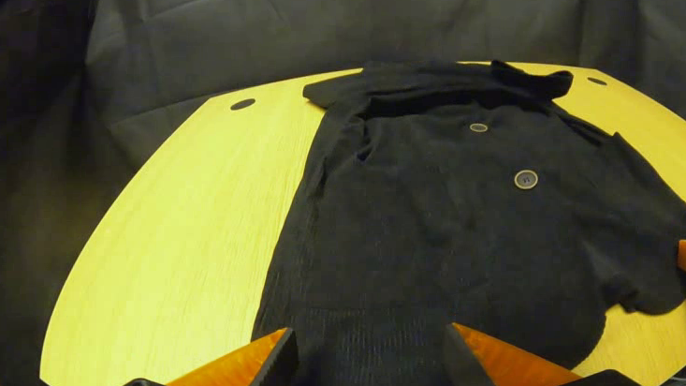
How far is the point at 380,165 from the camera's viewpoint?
279 mm

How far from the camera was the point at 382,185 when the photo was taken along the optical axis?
0.834 ft

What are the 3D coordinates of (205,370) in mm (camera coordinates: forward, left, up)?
(89, 57, -79)

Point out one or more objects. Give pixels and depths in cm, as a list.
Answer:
- black garment [450,241]: 19.5 cm
- table [180,260]: 22.8 cm

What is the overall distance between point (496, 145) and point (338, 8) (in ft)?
2.00

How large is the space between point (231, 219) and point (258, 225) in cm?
3.3

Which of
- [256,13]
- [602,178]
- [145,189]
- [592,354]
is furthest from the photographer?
[256,13]

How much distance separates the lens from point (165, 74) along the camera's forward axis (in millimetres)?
713

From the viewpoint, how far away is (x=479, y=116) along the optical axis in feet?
1.07

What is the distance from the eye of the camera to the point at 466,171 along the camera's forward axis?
9.82 inches

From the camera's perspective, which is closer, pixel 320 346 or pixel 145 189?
pixel 320 346

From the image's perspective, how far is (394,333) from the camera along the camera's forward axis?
14.9 cm

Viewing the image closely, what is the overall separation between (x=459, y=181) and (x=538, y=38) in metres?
0.71

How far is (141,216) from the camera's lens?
0.29m

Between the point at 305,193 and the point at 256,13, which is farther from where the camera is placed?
the point at 256,13

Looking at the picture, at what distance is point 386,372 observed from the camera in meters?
0.13

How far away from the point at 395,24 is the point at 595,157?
612 millimetres

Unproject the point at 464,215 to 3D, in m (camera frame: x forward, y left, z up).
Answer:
(0.211, -0.092, -0.019)
